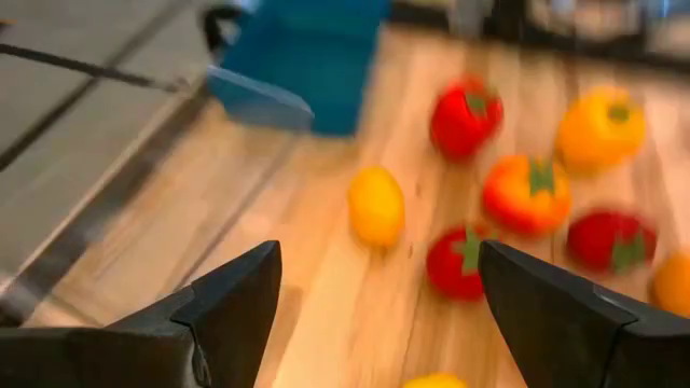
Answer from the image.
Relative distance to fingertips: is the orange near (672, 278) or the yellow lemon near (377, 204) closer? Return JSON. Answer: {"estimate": "yellow lemon"}
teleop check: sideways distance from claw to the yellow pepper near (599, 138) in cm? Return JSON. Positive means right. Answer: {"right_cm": 25.5}
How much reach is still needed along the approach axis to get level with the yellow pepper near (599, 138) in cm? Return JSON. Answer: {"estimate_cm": 26.9}
